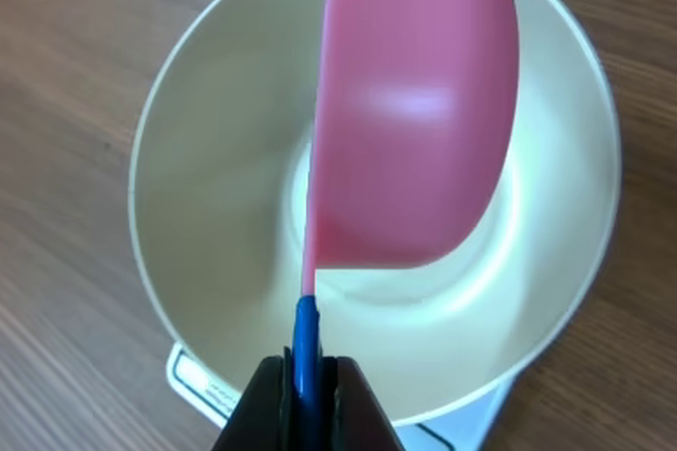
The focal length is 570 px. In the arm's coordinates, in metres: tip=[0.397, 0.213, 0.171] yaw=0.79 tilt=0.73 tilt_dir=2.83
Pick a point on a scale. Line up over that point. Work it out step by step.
Scale: at (443, 441)
Where the gripper would land: (442, 338)
Error right in the image ~ -0.007 m
Error up in the image ~ -0.043 m
Image right, in the arm's axes = (cos(yaw), sin(yaw)) = (cos(0.79), sin(0.79)) = (0.704, 0.710)
Image up, in the arm's axes = (-sin(yaw), cos(yaw)) = (-0.710, 0.704)
Move = error right * image right + error up * image up = -0.007 * (0.704, 0.710) + (-0.043) * (-0.710, 0.704) = (0.026, -0.035) m
Goal = tip + move = (0.397, 0.213) + (0.026, -0.035) = (0.423, 0.178) m
Length of the move = sqrt(0.026**2 + (-0.035)**2) = 0.044 m
Already lined up (within 0.02 m)? 0.044 >= 0.02, so no
